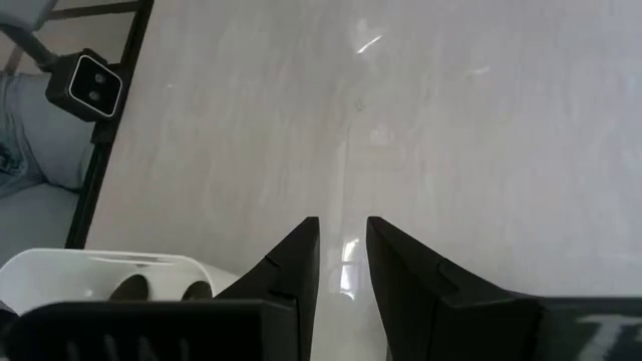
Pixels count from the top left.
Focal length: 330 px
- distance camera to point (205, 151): 27.9 centimeters
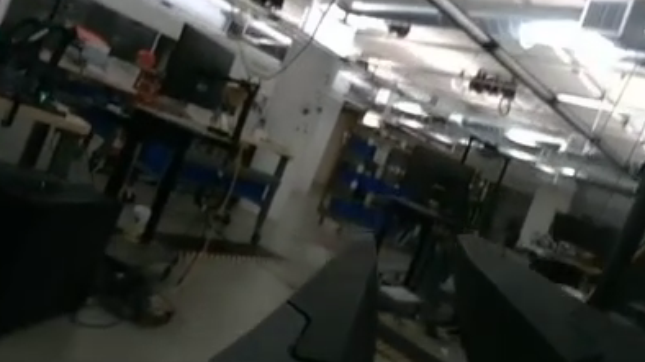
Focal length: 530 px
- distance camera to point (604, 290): 112.1 centimeters
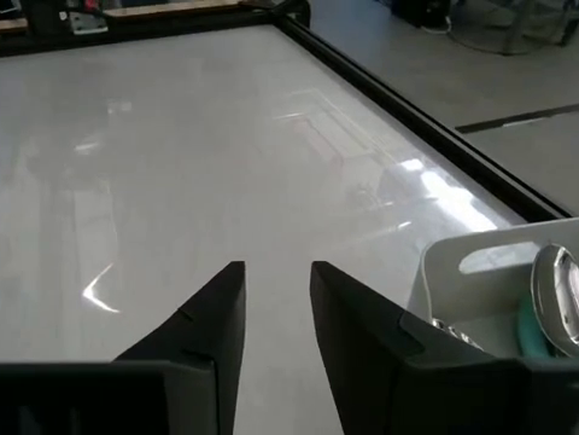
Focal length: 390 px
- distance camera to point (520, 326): 24.7 centimeters
